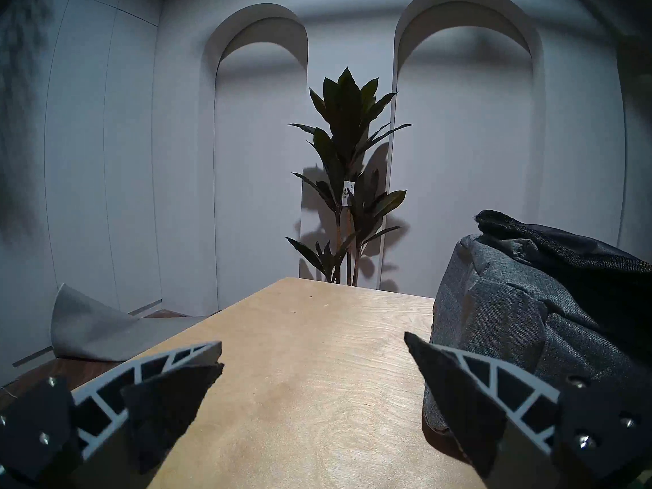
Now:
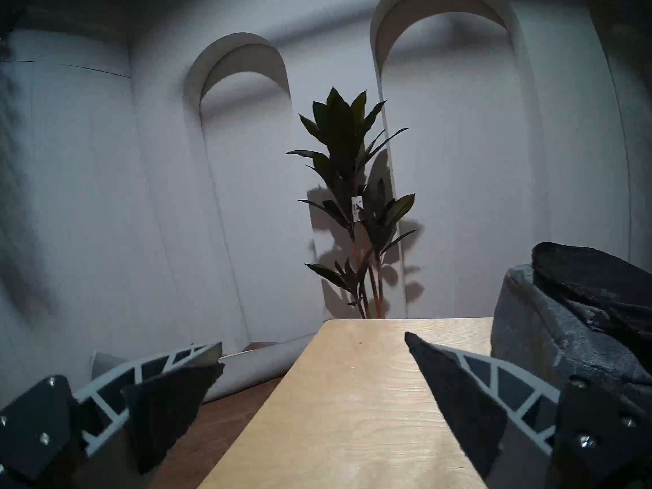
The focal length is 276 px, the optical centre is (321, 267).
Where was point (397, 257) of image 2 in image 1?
[378, 250]
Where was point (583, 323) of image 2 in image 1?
[510, 257]
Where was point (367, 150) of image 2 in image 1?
[370, 138]
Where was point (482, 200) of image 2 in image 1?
[471, 213]
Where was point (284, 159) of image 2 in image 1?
[288, 134]
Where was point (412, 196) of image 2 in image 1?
[403, 193]
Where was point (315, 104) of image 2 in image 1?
[326, 81]
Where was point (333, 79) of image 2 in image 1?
[350, 63]
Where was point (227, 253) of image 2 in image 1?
[214, 217]
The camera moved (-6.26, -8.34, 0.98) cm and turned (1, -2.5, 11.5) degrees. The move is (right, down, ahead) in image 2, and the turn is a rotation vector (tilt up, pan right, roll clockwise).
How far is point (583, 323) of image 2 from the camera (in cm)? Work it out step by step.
Match in image 1: (510, 257)
Lens distortion: too large to triangulate
Estimated depth ≈ 19.5 cm
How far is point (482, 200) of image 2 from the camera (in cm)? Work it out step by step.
Match in image 1: (471, 213)
Lens distortion: too large to triangulate
Estimated depth ≈ 152.1 cm
